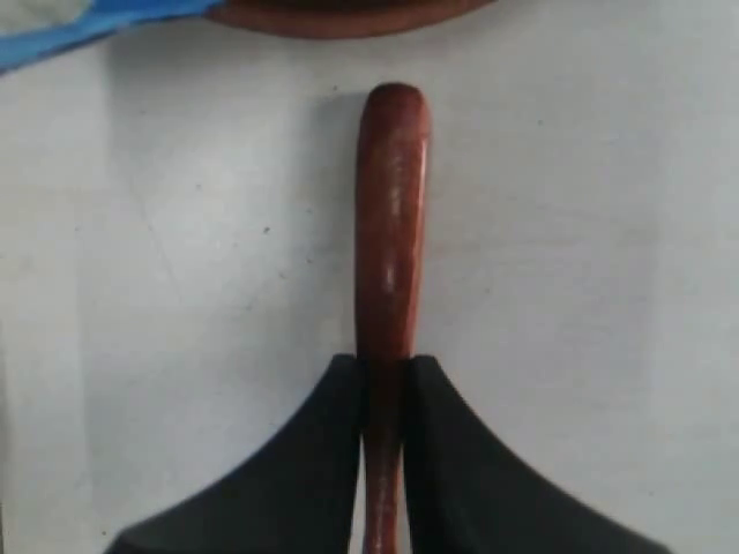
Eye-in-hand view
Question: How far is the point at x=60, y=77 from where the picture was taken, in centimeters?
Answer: Close to 12.1 centimeters.

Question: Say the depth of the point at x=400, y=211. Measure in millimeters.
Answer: 117 millimeters from the camera.

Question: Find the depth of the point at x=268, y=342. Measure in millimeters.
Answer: About 130 millimeters.

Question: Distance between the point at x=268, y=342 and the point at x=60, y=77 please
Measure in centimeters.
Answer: Roughly 7.1 centimeters.

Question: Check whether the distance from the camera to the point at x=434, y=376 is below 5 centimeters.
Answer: no

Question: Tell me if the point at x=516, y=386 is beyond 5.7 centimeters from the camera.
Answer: yes

